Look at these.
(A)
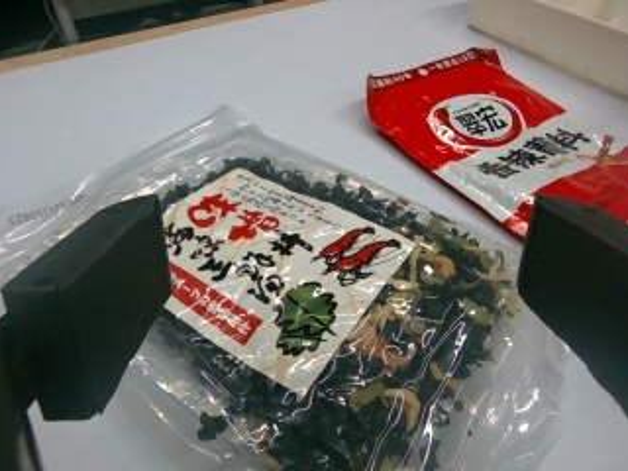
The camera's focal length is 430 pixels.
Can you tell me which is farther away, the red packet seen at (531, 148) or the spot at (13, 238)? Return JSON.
{"estimate": "red packet seen at (531, 148)"}
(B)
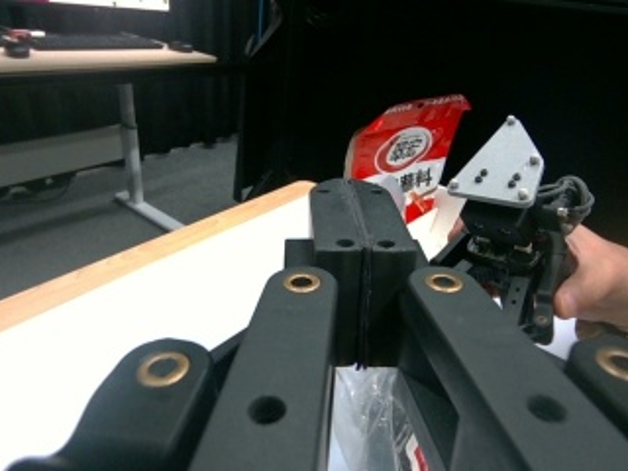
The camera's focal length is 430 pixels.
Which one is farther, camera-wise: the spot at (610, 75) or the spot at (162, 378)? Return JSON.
{"estimate": "spot at (610, 75)"}
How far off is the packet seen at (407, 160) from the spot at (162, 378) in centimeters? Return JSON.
{"estimate_cm": 52.1}
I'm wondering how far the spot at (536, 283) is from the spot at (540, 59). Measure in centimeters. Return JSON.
{"estimate_cm": 102.3}
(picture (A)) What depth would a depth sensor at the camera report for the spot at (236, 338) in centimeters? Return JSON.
{"estimate_cm": 17.6}
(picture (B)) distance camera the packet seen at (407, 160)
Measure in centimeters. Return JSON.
{"estimate_cm": 54.5}
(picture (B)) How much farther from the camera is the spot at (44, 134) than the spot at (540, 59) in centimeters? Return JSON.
{"estimate_cm": 81.6}
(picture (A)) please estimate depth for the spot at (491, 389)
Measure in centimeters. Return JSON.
{"estimate_cm": 17.4}
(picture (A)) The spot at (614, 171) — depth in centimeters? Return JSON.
{"estimate_cm": 27.6}
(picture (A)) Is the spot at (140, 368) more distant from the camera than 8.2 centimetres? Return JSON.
{"estimate": true}
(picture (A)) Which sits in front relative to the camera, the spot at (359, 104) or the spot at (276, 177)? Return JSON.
{"estimate": "spot at (276, 177)"}
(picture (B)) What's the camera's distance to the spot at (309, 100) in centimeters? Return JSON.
{"estimate_cm": 152.8}
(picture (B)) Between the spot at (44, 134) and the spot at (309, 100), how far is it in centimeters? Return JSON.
{"estimate_cm": 124.1}
